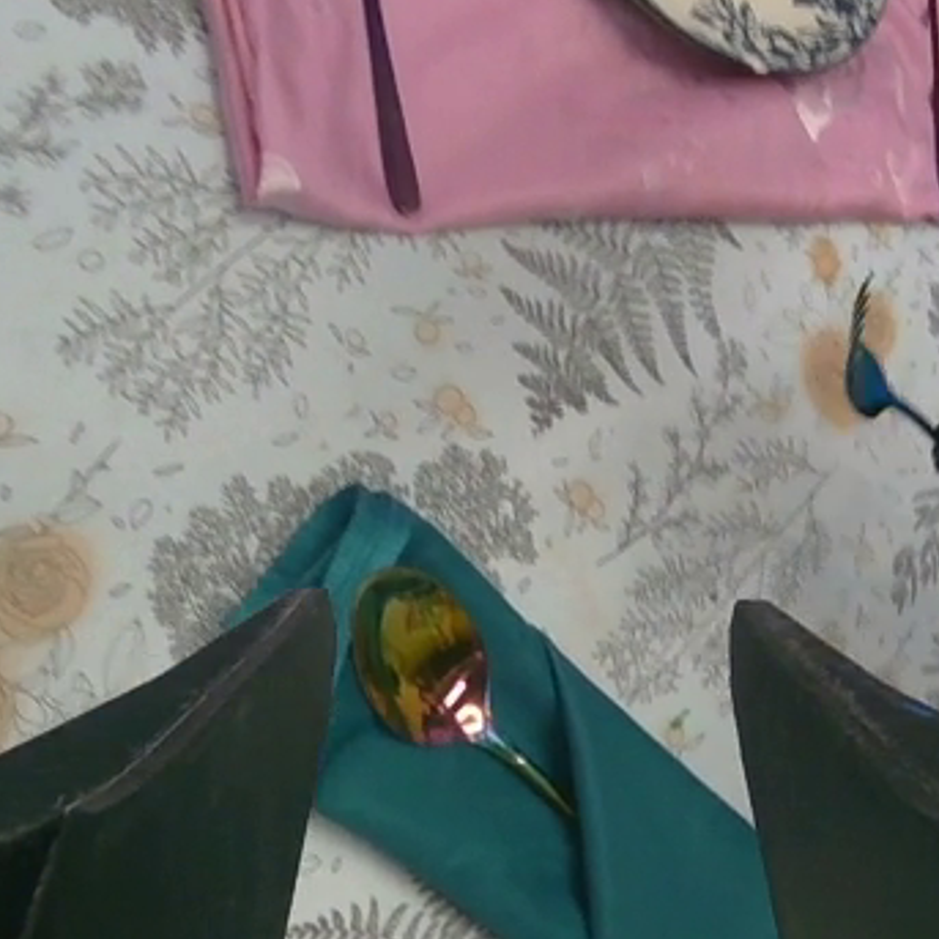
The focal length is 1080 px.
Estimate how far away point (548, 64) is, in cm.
40.7
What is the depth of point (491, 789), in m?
0.33
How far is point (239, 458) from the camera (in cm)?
32.0
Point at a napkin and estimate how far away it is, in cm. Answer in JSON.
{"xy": [641, 904], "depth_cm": 34.3}
